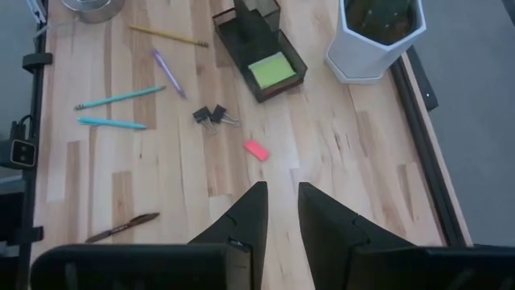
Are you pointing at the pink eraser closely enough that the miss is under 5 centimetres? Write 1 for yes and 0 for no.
0
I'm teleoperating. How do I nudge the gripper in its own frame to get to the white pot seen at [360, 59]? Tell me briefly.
About 16.5 centimetres right, 4.0 centimetres up and 37.4 centimetres forward.
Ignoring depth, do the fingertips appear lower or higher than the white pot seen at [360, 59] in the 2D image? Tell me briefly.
The fingertips are lower in the 2D image.
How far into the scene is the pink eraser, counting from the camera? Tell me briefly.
Roughly 49.3 centimetres.
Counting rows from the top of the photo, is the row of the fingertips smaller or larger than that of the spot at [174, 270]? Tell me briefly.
The row number is smaller for the fingertips.
